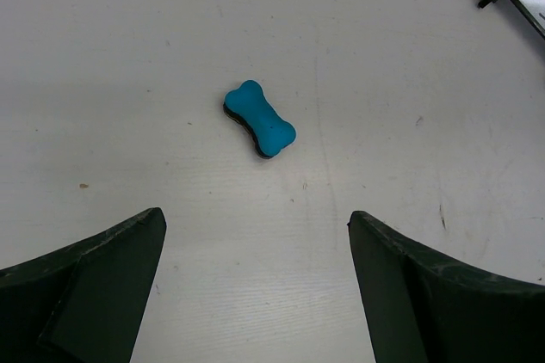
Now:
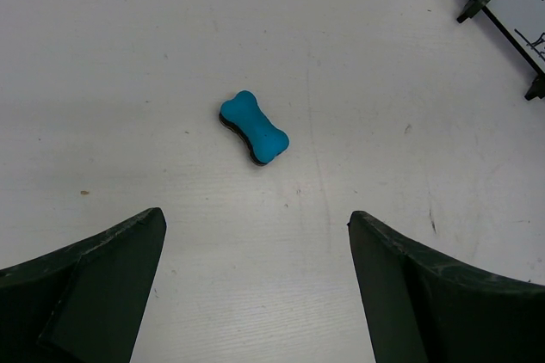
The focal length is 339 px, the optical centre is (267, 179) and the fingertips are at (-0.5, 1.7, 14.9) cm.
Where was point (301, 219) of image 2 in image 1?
[307, 215]
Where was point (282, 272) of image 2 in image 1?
[287, 268]
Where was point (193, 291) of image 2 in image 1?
[195, 287]
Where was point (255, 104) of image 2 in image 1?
[261, 94]
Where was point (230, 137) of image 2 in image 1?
[234, 128]
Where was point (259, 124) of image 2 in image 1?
[265, 115]
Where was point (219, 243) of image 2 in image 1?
[222, 239]
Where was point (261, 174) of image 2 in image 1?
[266, 167]
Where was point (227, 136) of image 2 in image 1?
[232, 128]
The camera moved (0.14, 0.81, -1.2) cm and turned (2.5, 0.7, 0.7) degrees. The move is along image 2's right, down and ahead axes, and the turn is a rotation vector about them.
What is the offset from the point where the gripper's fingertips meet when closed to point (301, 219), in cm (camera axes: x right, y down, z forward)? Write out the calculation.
Match in image 1: (307, 215)
Lens distortion: small, but the parallax is too slight for a reliable depth
Estimated depth ~ 34.4 cm
Right of the camera = (x - centre x) * depth / focal length = (301 - 267) * 34.4 / 339 = 3.5 cm
Down from the camera = (y - centre y) * depth / focal length = (219 - 179) * 34.4 / 339 = 4.1 cm
From the fingertips = (right, down, depth) - fingertips = (3.5, 4.1, 34.4) - (-0.5, 1.7, 14.9) = (4.0, 2.4, 19.5) cm
Is that point where the fingertips would close? no
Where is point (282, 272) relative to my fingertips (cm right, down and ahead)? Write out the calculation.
Match in image 1: (287, 268)
Lens distortion: small
With the camera's turn undone = (287, 268) rotated by (-2.5, -0.7, -0.7) degrees = (284, 284)
Disparity in y = 284 - 272 = 12 px
Pixels from centre = 284 - 179 = 105 px
Depth = (focal length * move down - pixels from centre * move ahead) / disparity = (339 * 0.81 - 105 * (-1.2)) / 12 = (274.59 - (-126)) / 12 = 400.59 / 12 = 33.4 cm
Right of the camera = (x - centre x) * depth / focal length = (282 - 267) * 33.4 / 339 = 1.5 cm
Down from the camera = (y - centre y) * depth / focal length = (272 - 179) * 33.4 / 339 = 9.2 cm
From the fingertips = (right, down, depth) - fingertips = (1.5, 9.2, 33.4) - (-0.5, 1.7, 14.9) = (2.0, 7.5, 18.5) cm
Is that point where the fingertips would close? no
